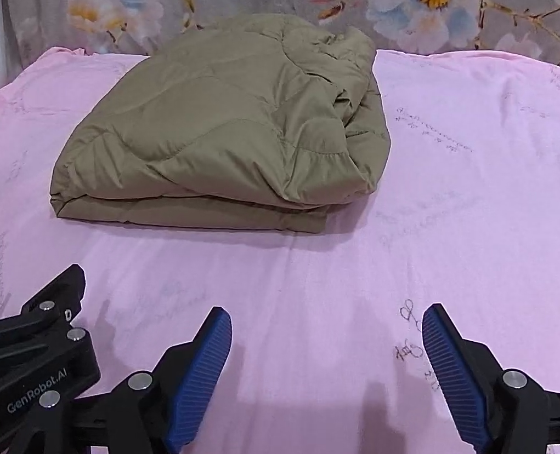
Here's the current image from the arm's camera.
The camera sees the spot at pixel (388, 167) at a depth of 28 cm.
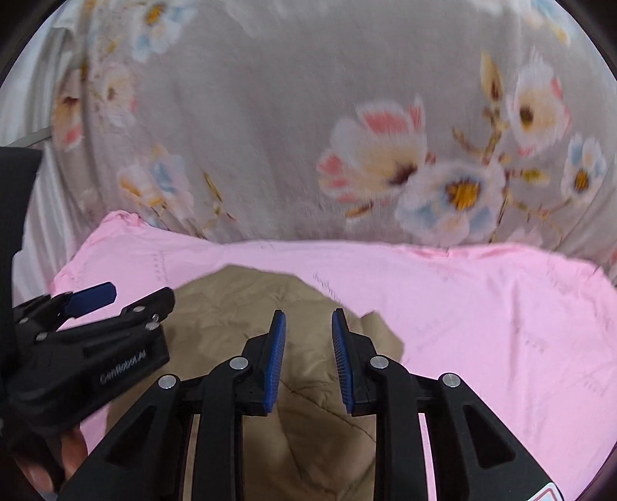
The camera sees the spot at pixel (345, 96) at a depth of 28 cm.
